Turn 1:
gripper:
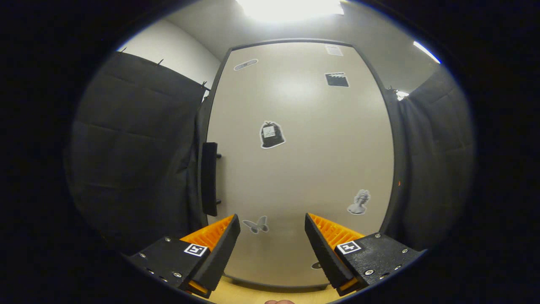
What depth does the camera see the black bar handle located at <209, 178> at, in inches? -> 7.8 inches
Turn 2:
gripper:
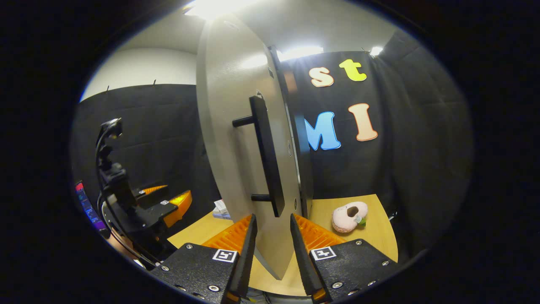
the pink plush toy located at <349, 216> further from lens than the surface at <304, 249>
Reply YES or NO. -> YES
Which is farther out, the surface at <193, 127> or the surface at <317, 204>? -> The surface at <193, 127>
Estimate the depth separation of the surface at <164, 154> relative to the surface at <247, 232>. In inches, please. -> 21.5 inches
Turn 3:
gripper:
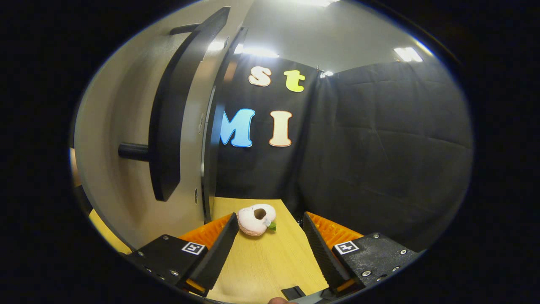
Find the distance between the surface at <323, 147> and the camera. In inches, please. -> 34.9 inches
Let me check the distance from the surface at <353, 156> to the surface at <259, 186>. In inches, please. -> 26.0 inches
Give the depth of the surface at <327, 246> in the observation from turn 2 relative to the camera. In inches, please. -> 2.7 inches
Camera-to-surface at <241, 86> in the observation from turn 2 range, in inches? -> 6.4 inches
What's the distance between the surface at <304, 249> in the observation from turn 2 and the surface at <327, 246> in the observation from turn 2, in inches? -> 0.7 inches
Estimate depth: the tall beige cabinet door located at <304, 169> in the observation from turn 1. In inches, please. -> 7.7 inches
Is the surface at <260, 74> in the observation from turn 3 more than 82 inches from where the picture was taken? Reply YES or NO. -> NO
